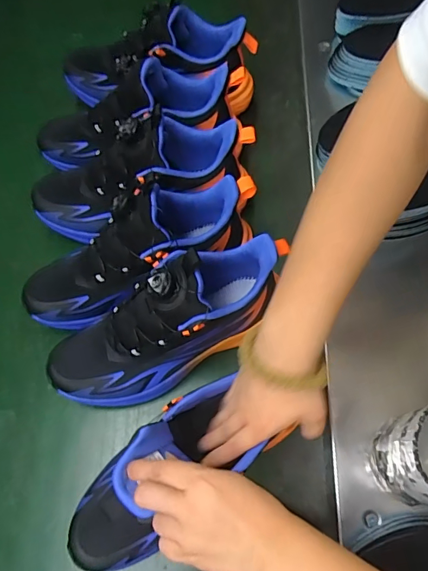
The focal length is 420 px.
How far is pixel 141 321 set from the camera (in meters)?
0.415

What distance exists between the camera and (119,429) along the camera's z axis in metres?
0.455

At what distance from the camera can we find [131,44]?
580mm

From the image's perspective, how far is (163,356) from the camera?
42.3cm

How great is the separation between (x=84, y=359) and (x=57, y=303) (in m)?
0.076

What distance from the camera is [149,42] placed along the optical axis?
571 millimetres

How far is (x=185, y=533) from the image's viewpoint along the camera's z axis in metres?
0.270

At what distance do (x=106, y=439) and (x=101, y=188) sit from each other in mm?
278

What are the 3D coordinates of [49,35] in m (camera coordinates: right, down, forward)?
(-0.340, -0.530, 1.034)

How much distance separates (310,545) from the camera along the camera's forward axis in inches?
9.61

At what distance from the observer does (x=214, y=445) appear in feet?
1.194

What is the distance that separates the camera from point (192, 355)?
0.439 m

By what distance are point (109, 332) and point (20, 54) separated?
86.1 cm

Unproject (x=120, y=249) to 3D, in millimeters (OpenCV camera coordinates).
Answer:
(-89, -30, 450)

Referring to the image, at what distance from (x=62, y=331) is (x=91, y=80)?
0.353 meters

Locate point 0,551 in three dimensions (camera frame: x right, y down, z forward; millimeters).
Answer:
(-201, 263, 418)

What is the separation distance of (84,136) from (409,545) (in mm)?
564
